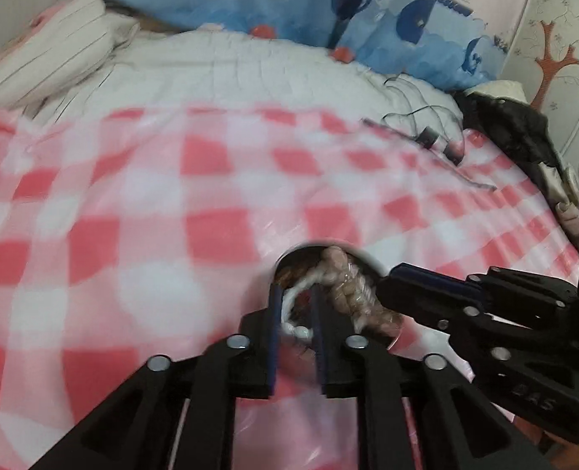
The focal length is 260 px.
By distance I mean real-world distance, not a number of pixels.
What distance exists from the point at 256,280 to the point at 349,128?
34.6 cm

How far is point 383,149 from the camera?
393 millimetres

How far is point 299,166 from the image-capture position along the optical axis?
1.012ft

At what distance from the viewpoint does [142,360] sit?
12.1cm

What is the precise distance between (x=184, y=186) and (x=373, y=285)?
0.189 m

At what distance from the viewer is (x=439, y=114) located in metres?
0.655

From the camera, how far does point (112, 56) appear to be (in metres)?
0.406

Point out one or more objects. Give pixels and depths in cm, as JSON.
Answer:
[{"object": "tin", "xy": [295, 258], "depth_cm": 18.2}]

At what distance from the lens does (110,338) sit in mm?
123

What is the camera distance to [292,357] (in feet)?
0.478

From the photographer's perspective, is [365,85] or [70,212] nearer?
[70,212]

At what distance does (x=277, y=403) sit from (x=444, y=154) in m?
0.641

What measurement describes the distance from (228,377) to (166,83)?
1.707 feet

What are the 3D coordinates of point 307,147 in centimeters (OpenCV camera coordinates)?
(2.5, -12.0, 34.3)

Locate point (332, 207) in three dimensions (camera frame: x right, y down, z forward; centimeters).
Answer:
(4.5, -2.8, 26.8)

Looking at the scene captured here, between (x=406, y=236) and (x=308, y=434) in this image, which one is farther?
(x=406, y=236)

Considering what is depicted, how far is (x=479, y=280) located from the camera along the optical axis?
0.378ft

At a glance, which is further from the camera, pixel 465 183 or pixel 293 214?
pixel 465 183
